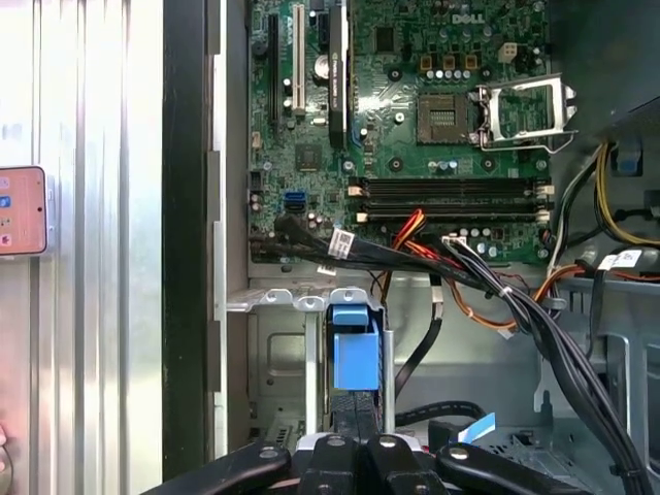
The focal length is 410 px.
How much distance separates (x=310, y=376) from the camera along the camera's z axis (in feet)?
0.638

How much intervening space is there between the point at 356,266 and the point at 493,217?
0.426ft

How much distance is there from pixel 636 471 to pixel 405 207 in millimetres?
212

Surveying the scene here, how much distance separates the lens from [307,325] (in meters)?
0.195

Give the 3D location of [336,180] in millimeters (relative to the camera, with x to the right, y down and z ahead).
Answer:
(7, -58, 334)

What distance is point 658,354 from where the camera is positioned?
0.221 m

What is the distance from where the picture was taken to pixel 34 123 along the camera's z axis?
356 millimetres

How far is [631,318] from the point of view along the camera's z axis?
0.239 meters

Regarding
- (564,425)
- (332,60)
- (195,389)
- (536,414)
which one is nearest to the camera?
(195,389)

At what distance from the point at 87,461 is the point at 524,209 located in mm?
425

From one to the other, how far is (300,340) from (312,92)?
206mm

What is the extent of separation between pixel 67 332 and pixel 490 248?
36.6cm

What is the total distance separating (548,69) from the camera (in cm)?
33.5

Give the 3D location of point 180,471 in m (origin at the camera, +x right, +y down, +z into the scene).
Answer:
(-0.063, 0.095, 0.175)

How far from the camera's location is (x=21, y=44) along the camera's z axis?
1.175 ft

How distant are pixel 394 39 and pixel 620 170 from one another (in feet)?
0.717

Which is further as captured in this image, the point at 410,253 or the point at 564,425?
the point at 564,425

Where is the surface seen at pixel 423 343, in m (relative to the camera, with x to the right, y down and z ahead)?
(0.069, 0.067, 0.296)

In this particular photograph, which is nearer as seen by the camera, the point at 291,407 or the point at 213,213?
the point at 213,213

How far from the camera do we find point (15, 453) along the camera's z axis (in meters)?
0.352

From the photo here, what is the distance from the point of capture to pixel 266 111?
1.104 feet

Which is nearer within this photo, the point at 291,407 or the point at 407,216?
the point at 407,216

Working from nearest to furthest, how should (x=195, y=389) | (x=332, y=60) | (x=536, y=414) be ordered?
(x=195, y=389), (x=332, y=60), (x=536, y=414)
